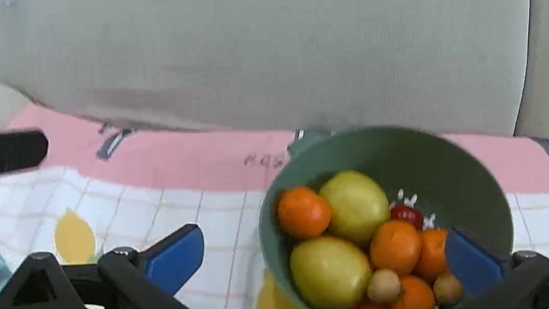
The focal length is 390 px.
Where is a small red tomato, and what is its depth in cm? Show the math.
Pixel: (401, 212)
Endpoints: (391, 208), (423, 222)
Span in the image = sqrt((423 - 391)^2 + (222 - 208)^2) = 35 px
Physical span ≈ 2.7 cm
Distance = focal length * physical span / span in the image = 390 * 2.7 / 35 = 30.1 cm
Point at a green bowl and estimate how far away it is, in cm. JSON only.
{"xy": [452, 185], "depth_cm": 30.7}
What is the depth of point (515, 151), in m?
0.392
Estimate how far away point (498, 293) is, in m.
0.071
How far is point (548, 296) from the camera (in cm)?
7.6
